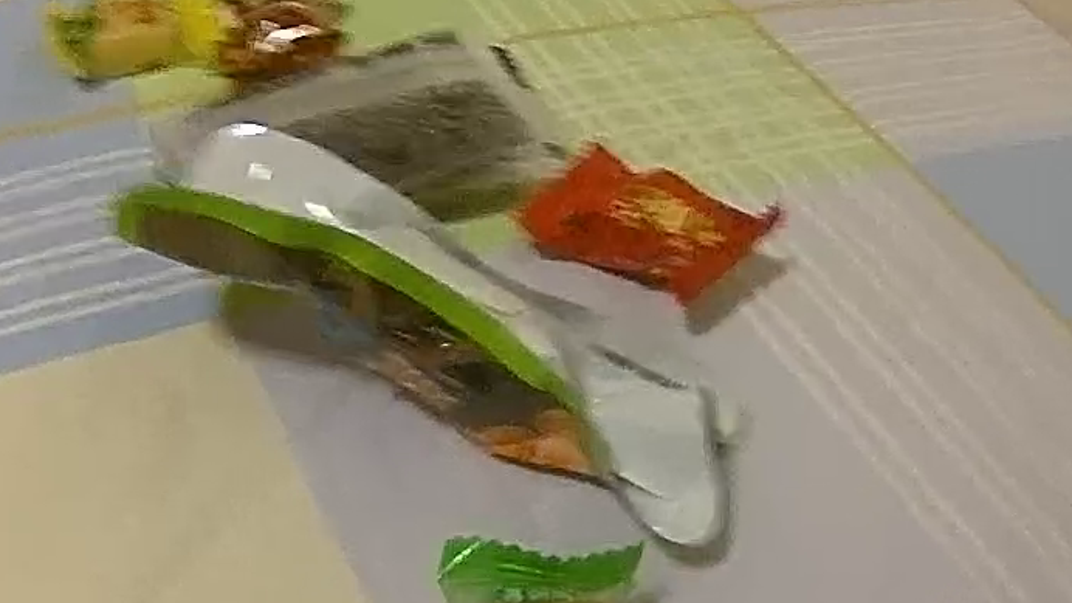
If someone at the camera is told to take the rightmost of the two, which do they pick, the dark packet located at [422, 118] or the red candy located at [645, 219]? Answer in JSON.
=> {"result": "the red candy"}
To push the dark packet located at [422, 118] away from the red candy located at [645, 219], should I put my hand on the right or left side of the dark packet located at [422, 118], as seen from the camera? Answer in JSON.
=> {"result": "right"}
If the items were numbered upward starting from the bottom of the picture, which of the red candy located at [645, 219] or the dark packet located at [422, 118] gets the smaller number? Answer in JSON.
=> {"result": "the red candy"}
